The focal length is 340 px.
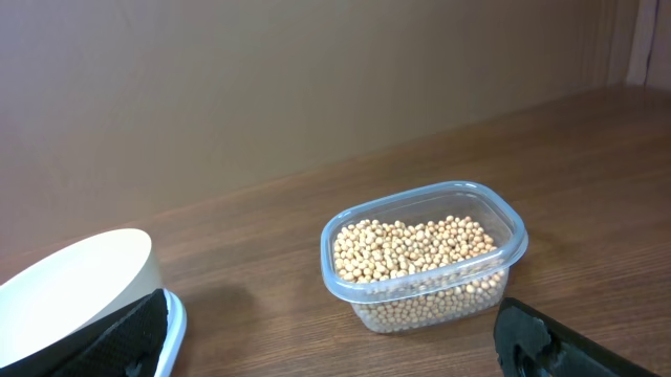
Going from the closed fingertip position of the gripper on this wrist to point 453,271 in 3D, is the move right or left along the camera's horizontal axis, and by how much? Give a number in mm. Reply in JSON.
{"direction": "right", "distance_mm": 85}

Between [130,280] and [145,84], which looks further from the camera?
[145,84]

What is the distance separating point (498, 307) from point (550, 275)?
58 mm

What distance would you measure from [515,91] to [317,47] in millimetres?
353

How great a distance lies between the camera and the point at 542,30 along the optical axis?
0.543m

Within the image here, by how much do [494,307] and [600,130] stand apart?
0.361m

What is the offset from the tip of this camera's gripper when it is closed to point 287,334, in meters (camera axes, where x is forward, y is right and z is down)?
(0.222, -0.041, 0.102)

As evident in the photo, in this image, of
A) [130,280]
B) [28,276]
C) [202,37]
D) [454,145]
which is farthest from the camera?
[454,145]

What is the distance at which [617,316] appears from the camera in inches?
9.77

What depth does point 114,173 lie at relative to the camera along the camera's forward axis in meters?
0.607

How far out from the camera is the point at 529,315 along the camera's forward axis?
7.9cm

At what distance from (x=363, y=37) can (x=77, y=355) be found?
545 mm

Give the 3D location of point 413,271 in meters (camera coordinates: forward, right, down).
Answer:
(0.268, 0.064, 0.066)

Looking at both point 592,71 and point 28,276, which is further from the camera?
point 592,71

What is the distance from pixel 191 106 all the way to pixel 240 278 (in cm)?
31.2

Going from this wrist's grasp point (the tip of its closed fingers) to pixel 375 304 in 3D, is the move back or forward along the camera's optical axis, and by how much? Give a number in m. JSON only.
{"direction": "forward", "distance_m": 0.159}

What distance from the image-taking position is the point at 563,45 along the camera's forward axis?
1.827 feet

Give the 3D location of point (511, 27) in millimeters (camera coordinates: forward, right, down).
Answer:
(537, 286, -256)

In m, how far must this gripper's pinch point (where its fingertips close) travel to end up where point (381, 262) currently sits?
0.188

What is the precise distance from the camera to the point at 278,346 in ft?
1.013

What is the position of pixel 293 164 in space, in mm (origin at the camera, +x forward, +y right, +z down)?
(626, -71, -42)

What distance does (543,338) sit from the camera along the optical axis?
74 millimetres

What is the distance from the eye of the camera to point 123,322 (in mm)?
75

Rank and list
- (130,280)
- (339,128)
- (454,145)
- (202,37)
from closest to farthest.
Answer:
(130,280), (202,37), (454,145), (339,128)

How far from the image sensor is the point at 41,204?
2.053 ft

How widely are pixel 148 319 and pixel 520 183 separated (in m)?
0.439

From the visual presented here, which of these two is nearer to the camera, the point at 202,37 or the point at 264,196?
the point at 202,37
